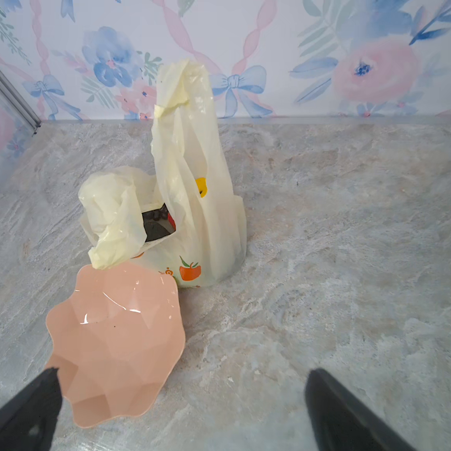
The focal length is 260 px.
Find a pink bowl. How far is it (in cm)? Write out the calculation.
Pixel: (117, 333)
Edges: (53, 352), (183, 330)
Apparent size = √((183 - 53)² + (352 - 330)²) = 132 px
Actual size ≈ 23.1 cm
Distance = focal length · actual size / apparent size = 260 · 23.1 / 132 = 45.5 cm
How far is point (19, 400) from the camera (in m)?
0.08
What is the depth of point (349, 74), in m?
0.54
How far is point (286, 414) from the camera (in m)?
0.38
